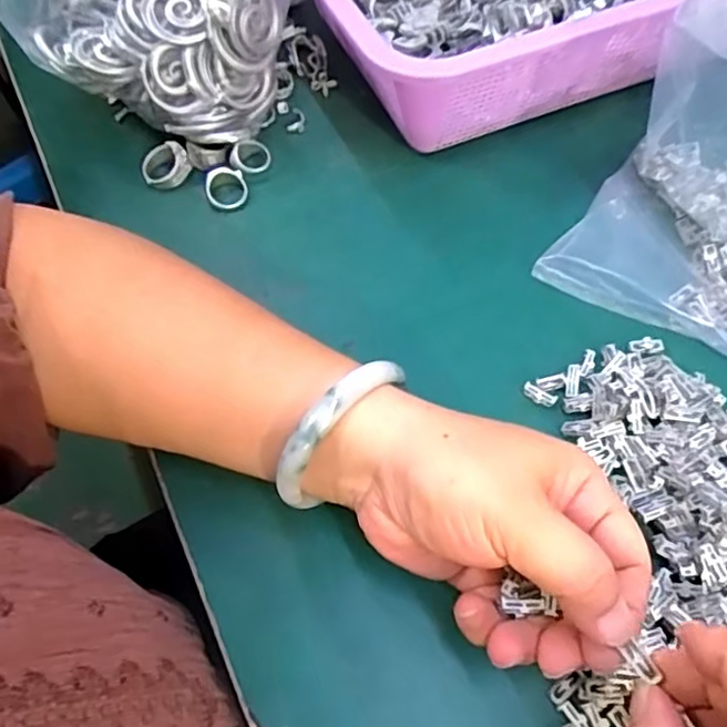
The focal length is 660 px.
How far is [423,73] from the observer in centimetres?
32.2

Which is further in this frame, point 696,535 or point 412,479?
point 696,535

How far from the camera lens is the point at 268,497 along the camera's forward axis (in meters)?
0.297

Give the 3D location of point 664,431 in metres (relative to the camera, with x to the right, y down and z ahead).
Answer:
(0.136, 0.031, 0.295)

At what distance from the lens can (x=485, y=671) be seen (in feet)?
0.832

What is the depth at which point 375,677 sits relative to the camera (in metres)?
0.256

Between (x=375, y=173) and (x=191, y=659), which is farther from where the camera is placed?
(x=375, y=173)

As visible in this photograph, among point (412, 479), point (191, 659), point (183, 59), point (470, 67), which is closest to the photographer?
point (412, 479)

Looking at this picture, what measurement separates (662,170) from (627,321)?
0.320 feet

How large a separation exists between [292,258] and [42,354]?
14.8cm

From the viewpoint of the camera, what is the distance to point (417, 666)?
25.7 centimetres

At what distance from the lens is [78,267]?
0.273 meters

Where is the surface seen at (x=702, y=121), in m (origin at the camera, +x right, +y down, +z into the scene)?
(0.193, -0.137, 0.378)

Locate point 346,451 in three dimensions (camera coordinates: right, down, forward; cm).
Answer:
(-0.6, 3.2, 23.4)

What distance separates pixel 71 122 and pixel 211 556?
1.001 feet

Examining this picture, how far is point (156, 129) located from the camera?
0.401 m

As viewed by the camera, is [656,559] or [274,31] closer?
[656,559]

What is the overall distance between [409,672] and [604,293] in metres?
0.212

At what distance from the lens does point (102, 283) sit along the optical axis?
0.878ft

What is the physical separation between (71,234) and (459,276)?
19.2 cm

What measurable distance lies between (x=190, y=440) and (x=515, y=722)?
169mm

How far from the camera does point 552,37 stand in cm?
33.0

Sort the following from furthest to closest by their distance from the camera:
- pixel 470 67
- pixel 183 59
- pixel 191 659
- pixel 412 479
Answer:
pixel 183 59 > pixel 470 67 > pixel 191 659 > pixel 412 479
